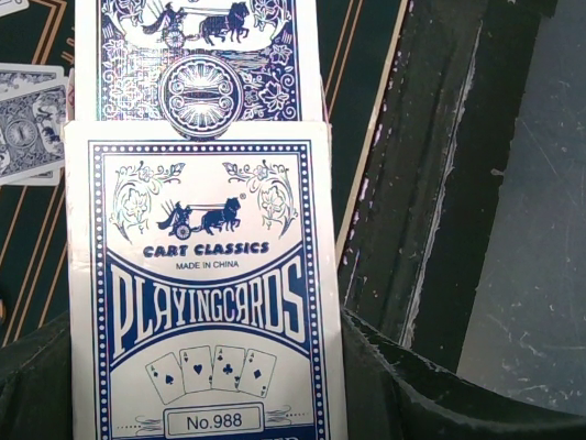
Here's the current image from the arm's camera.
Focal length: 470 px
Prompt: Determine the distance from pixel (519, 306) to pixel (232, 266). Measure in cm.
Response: 34.9 centimeters

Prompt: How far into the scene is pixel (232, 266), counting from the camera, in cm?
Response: 11.1 centimeters

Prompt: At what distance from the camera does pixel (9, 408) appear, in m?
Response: 0.069 meters

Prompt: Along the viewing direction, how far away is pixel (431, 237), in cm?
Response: 38.3 centimeters

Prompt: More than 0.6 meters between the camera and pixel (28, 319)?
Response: no

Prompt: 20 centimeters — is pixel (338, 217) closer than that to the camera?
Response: no

